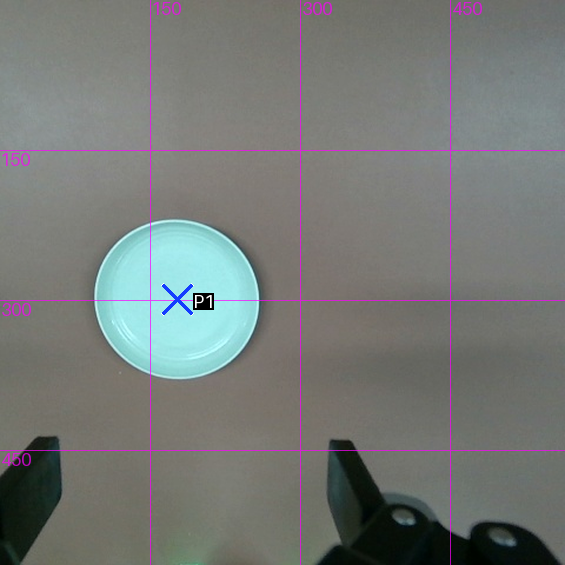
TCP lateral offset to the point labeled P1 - Left by 0.050 m.
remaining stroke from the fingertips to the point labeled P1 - 0.410 m.
